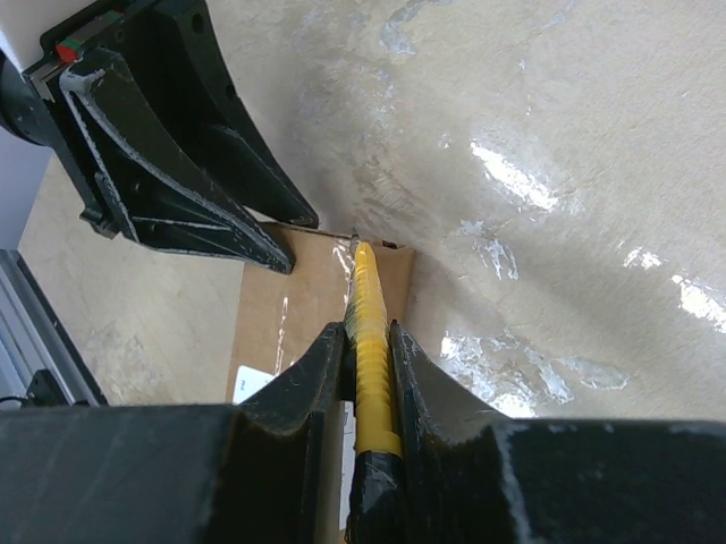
Which is closest to the camera between the spot at pixel (448, 104) and the spot at pixel (272, 93)?
=> spot at pixel (448, 104)
Estimate how far the spot at pixel (396, 405) lies from the spot at pixel (272, 93) in the physical scene. Answer in centimetres. Just the number.
=> 30.3
Judging by depth only, is the spot at pixel (566, 391) nearer to the viewer than the spot at pixel (135, 372)? Yes or no?
=> yes
Work out how far the spot at pixel (567, 426) is from the camera's viewpoint. Answer in centimetres. Just the number.
=> 3.3
What's the camera's distance to the spot at pixel (396, 405), in centimetres? Just the number.
=> 10.0
